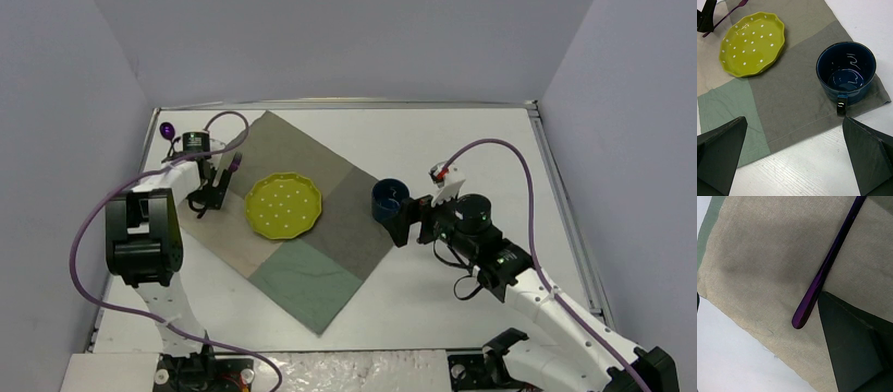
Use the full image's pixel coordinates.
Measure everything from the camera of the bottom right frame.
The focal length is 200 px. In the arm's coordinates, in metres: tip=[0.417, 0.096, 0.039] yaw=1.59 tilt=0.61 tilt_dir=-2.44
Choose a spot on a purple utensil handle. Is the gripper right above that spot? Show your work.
Purple utensil handle: at (840, 242)
Where the gripper would land: (767, 284)
Gap right in the picture: about 0.051 m
Gap up in the picture: about 0.043 m
Picture right, in the arm's axes = (cos(yaw), sin(yaw)) = (cos(1.59), sin(1.59)) = (-0.019, 1.000)
Picture up, in the arm's axes = (-sin(yaw), cos(yaw)) = (-1.000, -0.019)
Move = gap right * picture right + gap up * picture up = 0.051 * (-0.019, 1.000) + 0.043 * (-1.000, -0.019) = (-0.044, 0.050) m
New position = tip + move = (0.417, 0.096) + (-0.044, 0.050) = (0.373, 0.146) m
Distance to move = sqrt((-0.044)^2 + 0.050^2) = 0.067 m
Lined up (within 0.02 m)? 0.067 >= 0.02, so no
